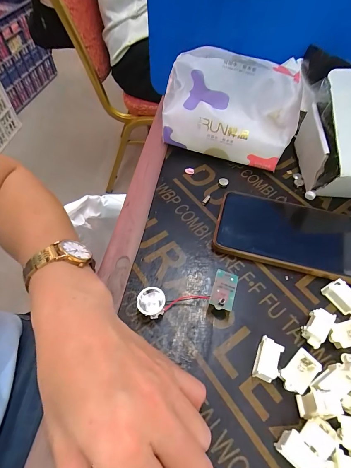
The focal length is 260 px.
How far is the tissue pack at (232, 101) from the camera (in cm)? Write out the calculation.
Edge pixels: (166, 89), (299, 120)
True size ≈ 16.0 cm
Apparent size = √((299 − 166)² + (120 − 89)²) = 137 px
Depth = focal length × true size / apparent size = 260 × 16.0 / 137 = 30.4 cm
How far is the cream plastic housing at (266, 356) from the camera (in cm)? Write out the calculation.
Edge pixels: (273, 340), (263, 381)
True size ≈ 3.1 cm
Apparent size = √((273 − 263)² + (381 − 340)²) = 42 px
Depth = focal length × true size / apparent size = 260 × 3.1 / 42 = 19.2 cm
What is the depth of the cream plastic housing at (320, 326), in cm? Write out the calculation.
Edge pixels: (326, 310), (308, 344)
True size ≈ 3.0 cm
Apparent size = √((326 − 308)² + (344 − 310)²) = 38 px
Depth = focal length × true size / apparent size = 260 × 3.0 / 38 = 20.5 cm
